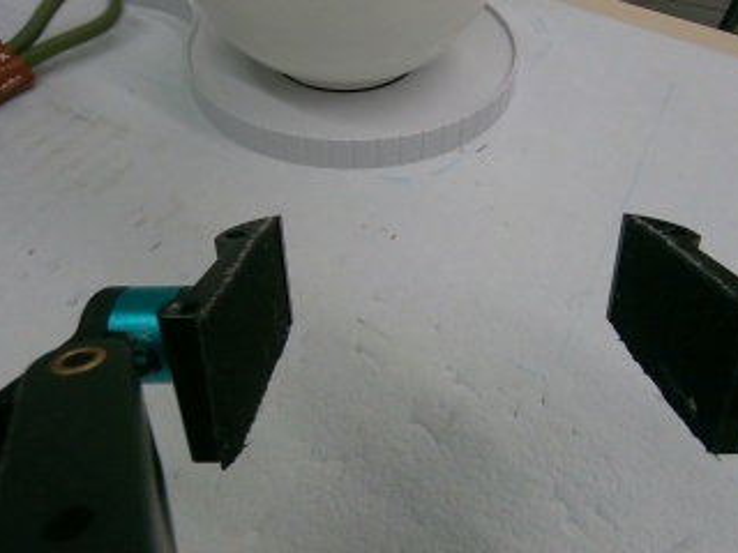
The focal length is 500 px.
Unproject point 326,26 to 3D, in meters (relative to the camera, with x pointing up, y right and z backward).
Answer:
(0.089, -0.015, -0.180)

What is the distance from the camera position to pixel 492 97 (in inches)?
8.96

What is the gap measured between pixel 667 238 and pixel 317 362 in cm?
10.8

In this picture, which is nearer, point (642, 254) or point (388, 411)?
point (642, 254)

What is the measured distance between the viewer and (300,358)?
6.41 inches

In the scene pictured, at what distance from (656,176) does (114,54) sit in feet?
0.909

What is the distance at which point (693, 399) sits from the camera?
0.263 ft

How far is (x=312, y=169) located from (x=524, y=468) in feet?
0.472

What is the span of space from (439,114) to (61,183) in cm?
16.0

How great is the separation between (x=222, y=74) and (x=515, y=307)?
172 millimetres

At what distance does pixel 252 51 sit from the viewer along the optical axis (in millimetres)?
207

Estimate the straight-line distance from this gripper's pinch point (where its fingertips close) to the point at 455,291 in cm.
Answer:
6.7

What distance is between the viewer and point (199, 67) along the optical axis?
0.796ft

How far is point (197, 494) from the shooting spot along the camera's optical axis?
5.48 inches

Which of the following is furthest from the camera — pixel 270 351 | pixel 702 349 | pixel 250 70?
pixel 250 70

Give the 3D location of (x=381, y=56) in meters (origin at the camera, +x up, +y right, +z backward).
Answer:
(0.086, 0.005, -0.196)

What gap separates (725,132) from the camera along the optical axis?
0.750 feet

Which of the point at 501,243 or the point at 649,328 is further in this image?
the point at 501,243

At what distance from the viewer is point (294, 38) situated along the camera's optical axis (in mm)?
187

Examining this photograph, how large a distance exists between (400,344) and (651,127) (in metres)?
0.171

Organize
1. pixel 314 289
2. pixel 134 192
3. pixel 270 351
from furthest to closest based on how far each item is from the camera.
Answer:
pixel 134 192 → pixel 314 289 → pixel 270 351

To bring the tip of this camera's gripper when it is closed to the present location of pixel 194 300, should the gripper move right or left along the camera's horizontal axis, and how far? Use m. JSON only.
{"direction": "left", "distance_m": 0.045}

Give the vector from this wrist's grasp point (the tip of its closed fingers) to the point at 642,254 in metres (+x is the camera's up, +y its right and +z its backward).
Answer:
(0.011, 0.036, 0.016)

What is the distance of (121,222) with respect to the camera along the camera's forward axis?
0.657 ft

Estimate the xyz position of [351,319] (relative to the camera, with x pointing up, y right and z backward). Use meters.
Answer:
(-0.014, -0.005, -0.171)

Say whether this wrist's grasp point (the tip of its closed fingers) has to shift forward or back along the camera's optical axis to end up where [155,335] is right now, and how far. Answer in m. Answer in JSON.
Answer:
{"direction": "back", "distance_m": 0.028}
